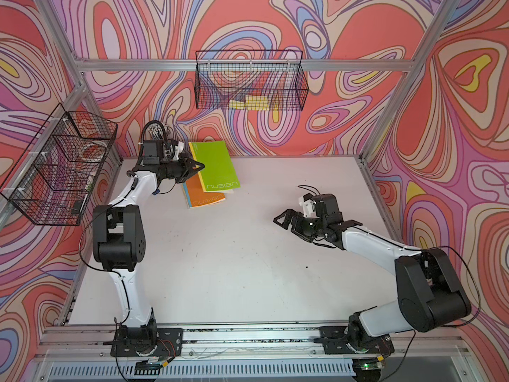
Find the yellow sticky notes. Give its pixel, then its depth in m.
(260, 103), 0.838 m
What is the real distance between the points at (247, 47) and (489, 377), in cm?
118.3
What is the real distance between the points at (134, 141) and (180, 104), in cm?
29.9
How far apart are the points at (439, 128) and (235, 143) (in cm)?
74.9
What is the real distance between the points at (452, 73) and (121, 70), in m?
1.075
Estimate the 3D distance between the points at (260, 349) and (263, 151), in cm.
80.8
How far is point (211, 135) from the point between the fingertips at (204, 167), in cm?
29.4
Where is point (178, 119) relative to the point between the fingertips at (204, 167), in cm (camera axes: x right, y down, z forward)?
-12.5, -21.6, 17.5
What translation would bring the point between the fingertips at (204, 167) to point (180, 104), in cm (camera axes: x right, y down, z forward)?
-11.0, -26.5, 13.2
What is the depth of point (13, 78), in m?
0.665
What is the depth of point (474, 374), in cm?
71.2
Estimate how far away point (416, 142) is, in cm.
91.1
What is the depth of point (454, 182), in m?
0.764
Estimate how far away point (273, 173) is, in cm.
117.4
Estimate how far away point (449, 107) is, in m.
0.784
